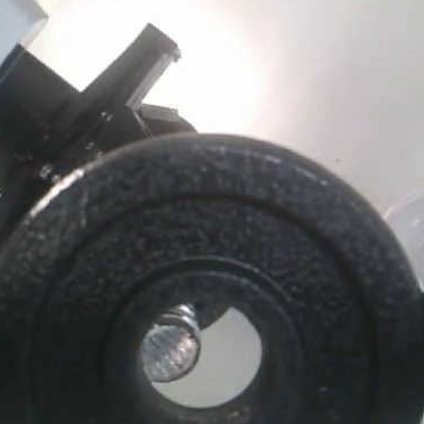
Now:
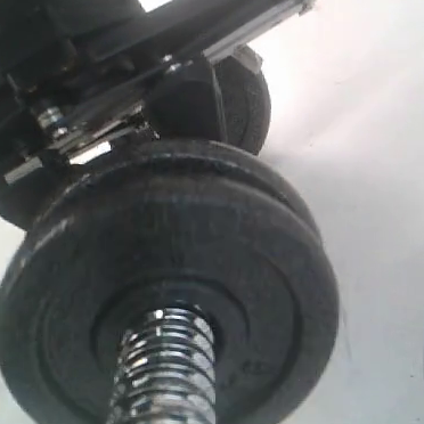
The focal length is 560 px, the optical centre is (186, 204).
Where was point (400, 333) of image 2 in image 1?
hidden
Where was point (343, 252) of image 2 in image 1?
hidden
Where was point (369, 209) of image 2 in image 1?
hidden
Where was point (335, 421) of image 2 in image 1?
hidden
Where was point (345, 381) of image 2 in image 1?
hidden
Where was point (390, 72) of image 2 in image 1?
[280, 125]
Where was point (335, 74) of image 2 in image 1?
[248, 132]
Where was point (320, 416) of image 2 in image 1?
hidden
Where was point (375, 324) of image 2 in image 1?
hidden
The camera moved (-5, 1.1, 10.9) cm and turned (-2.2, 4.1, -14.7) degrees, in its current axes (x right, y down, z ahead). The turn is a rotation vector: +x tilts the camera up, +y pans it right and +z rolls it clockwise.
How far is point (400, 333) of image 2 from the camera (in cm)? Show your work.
Match in image 1: hidden, so can't triangulate
Depth by eye ≈ 20.2 cm
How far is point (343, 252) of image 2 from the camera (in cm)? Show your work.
Match in image 1: hidden, so can't triangulate
Depth by eye ≈ 23.4 cm
